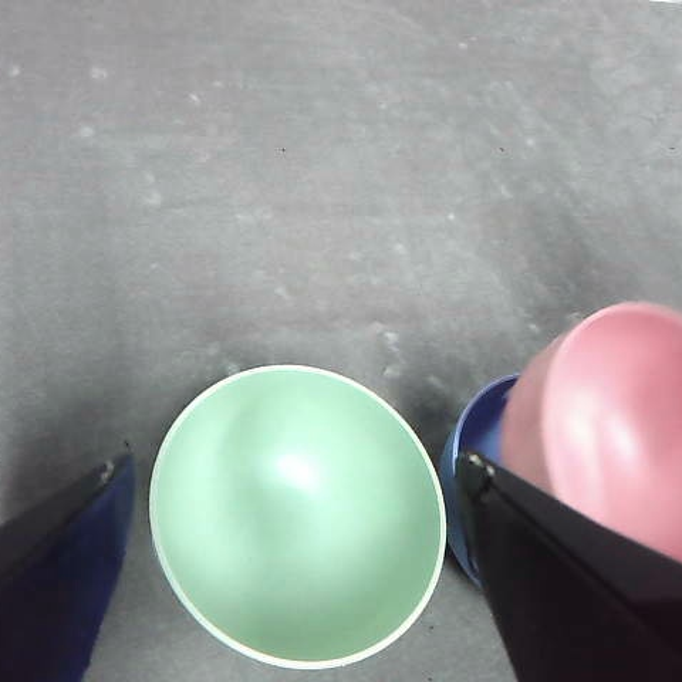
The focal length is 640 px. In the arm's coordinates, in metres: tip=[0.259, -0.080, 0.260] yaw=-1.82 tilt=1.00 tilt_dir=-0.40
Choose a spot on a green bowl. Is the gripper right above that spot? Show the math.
Green bowl: pixel (299, 516)
Spot straight below the gripper: (183, 676)
Gap right in the picture ≈ 0.058 m
Gap up in the picture ≈ 0.085 m
Picture right, in the arm's axes = (cos(yaw), sin(yaw)) = (cos(-1.82), sin(-1.82)) = (-0.247, -0.969)
Picture up, in the arm's axes = (-sin(yaw), cos(yaw)) = (0.969, -0.247)
Move = gap right × picture right + gap up × picture up = 0.058 × (-0.247, -0.969) + 0.085 × (0.969, -0.247) = (0.068, -0.077) m
Target = tip + move = (0.259, -0.080) + (0.068, -0.077) = (0.327, -0.157) m
Length of the move = √(0.068² + (-0.077)²) = 0.103 m
Lined up (within 0.02 m)? 0.103 ≥ 0.02, so no
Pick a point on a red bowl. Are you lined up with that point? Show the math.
Red bowl: pixel (641, 434)
Spot straight below the gripper: (183, 676)
Gap right in the picture ≈ 0.222 m
Gap up in the picture ≈ 0.108 m
Picture right, in the arm's axes = (cos(yaw), sin(yaw)) = (cos(-1.82), sin(-1.82)) = (-0.247, -0.969)
Picture up, in the arm's axes = (-sin(yaw), cos(yaw)) = (0.969, -0.247)
Move = gap right × picture right + gap up × picture up = 0.222 × (-0.247, -0.969) + 0.108 × (0.969, -0.247) = (0.050, -0.242) m
Target = tip + move = (0.259, -0.080) + (0.050, -0.242) = (0.309, -0.322) m
Length of the move = √(0.050² + (-0.242)²) = 0.247 m
Lined up (within 0.02 m)? 0.247 ≥ 0.02, so no
